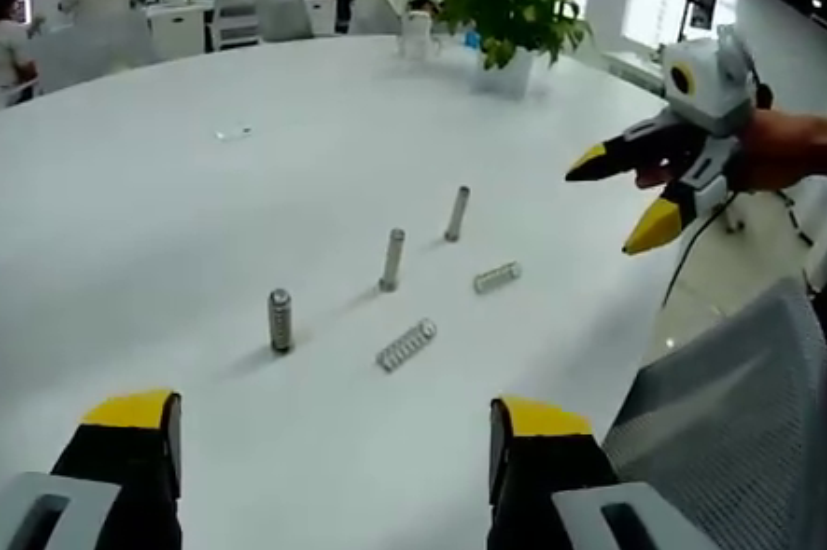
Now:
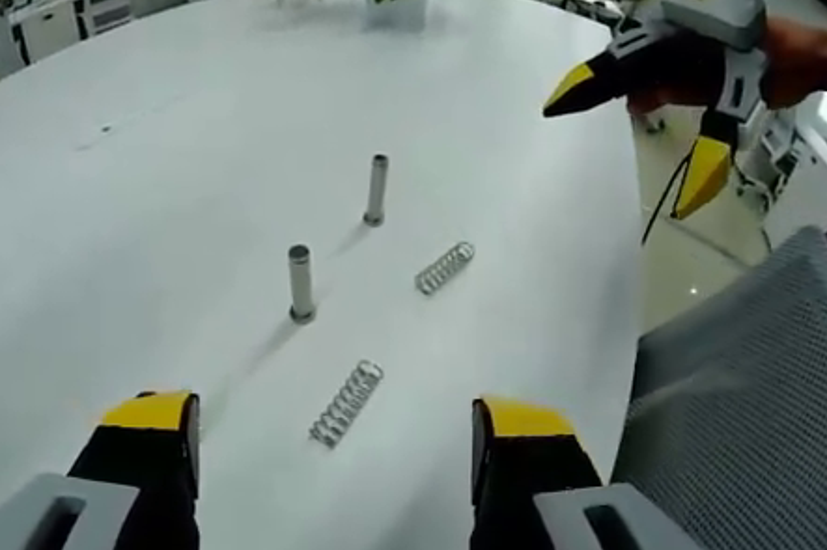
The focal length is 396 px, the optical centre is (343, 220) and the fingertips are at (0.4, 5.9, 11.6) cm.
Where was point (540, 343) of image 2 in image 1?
[556, 345]
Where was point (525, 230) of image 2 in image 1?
[565, 266]
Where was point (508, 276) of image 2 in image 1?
[543, 295]
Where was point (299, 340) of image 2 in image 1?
[380, 301]
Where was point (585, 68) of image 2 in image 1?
[601, 146]
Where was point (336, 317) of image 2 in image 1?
[410, 294]
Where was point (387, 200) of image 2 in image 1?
[463, 223]
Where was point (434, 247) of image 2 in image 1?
[492, 260]
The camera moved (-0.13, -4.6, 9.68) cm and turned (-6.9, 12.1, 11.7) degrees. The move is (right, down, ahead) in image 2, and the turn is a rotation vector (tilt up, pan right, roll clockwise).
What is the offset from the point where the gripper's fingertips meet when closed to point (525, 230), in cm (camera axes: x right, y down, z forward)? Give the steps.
Match in image 1: (565, 266)
Lens distortion: too large to triangulate
Depth by eye ≈ 31.4 cm
Right of the camera ≈ 15.6 cm
Down from the camera ≈ 0.8 cm
From the fingertips = (right, down, depth) - fingertips = (15.6, 0.8, 31.4) - (0.4, 5.9, 11.6) = (15.2, -5.1, 19.8) cm
Between the fingers? no
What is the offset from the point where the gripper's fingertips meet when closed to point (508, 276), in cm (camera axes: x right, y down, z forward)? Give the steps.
Match in image 1: (543, 295)
Lens distortion: large, but it has little effect on this depth
With the camera's turn undone = (543, 295) rotated by (6.9, -12.1, -11.7) degrees = (451, 213)
Parallax in y = 213 - 276 = -63 px
Pixels from centre = 213 - 220 = -7 px
Depth = (focal length * move down - pixels from centre * move ahead) / parallax = (396 * (-4.6) - (-7) * 9.68) / (-63) = (-1821.6 - (-67.76)) / (-63) = -1753.84 / (-63) = 27.8 cm
Right of the camera ≈ 12.5 cm
Down from the camera ≈ 4.3 cm
From the fingertips = (right, down, depth) - fingertips = (12.5, 4.3, 27.8) - (0.4, 5.9, 11.6) = (12.1, -1.6, 16.2) cm
Between the fingers? no
